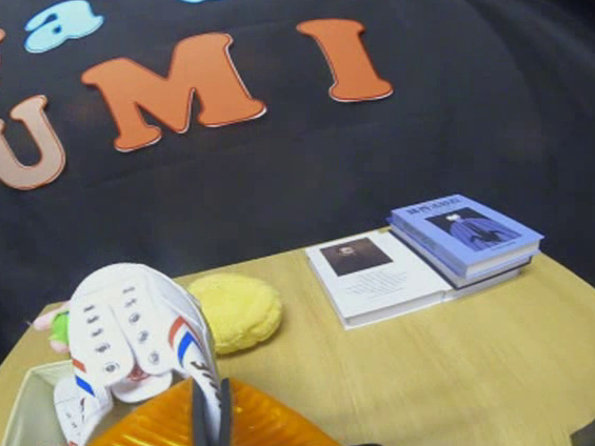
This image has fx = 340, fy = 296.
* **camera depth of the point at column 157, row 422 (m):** 0.087
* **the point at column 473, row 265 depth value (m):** 0.462
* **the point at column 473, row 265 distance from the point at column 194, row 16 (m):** 0.864
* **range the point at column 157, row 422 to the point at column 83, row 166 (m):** 0.914
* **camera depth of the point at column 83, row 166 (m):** 0.791
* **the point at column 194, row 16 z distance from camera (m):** 0.702
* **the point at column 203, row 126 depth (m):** 0.814
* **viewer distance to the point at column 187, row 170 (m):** 0.848
